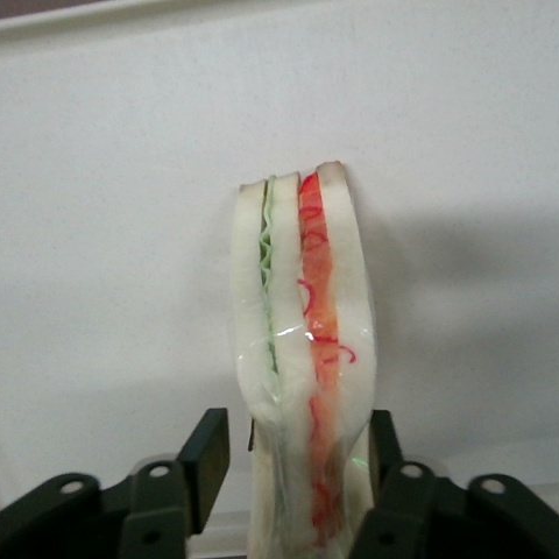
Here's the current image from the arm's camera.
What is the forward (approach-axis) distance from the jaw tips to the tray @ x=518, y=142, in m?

approximately 0.042 m

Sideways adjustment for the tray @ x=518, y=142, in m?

0.090 m to the right

